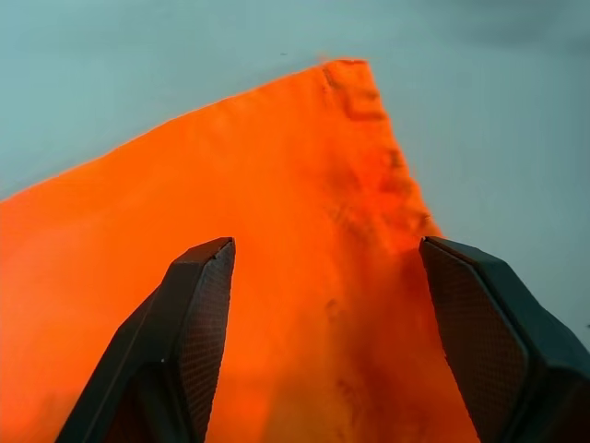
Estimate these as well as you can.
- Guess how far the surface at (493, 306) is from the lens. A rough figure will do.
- It's about 0.07 m away.
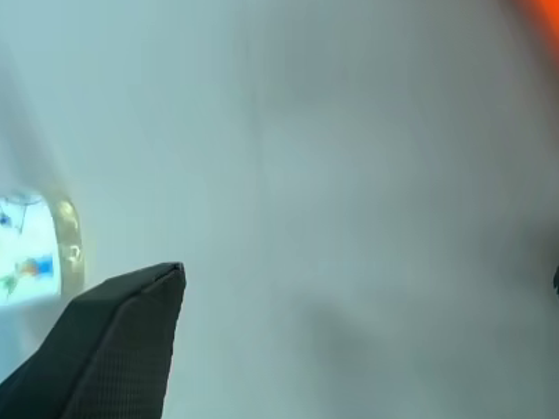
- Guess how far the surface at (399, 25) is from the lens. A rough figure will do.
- It's about 0.11 m away.
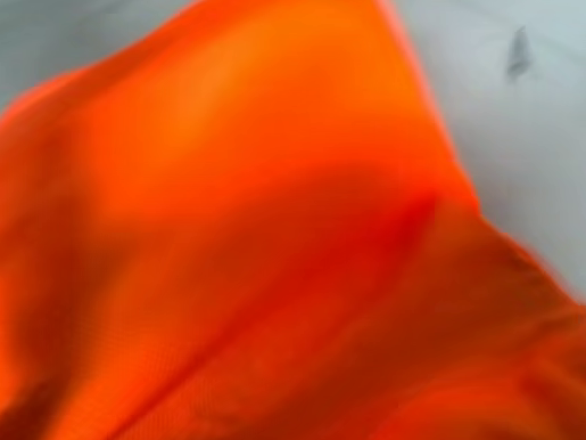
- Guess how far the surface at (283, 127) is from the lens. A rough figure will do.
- It's about 0.14 m away.
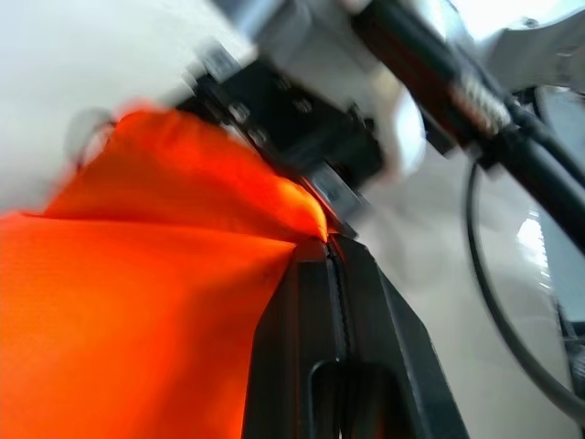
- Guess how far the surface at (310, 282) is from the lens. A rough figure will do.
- It's about 0.07 m away.
